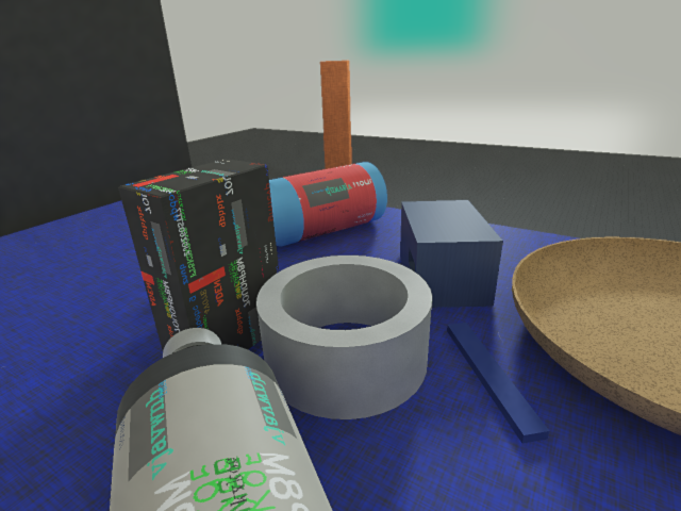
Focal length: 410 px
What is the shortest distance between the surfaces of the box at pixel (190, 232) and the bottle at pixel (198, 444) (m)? 0.014 m
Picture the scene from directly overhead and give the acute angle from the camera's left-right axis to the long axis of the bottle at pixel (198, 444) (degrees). 66°
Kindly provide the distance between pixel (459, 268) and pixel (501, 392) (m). 0.099 m
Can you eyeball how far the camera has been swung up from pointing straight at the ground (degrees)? 65°
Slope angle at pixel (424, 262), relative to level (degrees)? 90°
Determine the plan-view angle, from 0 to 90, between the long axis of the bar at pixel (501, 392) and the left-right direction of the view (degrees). 81°
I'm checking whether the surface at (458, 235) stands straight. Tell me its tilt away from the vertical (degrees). 90°
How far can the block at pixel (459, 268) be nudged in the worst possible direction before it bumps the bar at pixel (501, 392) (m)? 0.028 m
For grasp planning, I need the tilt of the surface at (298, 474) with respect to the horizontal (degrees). 47°
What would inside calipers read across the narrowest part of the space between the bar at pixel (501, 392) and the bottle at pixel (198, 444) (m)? 0.109 m
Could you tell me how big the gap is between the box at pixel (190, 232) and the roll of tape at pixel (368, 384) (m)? 0.007 m
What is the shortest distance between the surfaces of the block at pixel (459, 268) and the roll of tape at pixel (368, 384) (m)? 0.025 m
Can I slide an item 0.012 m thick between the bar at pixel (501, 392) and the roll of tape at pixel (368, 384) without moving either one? yes
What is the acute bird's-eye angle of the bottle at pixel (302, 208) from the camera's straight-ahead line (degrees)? 57°
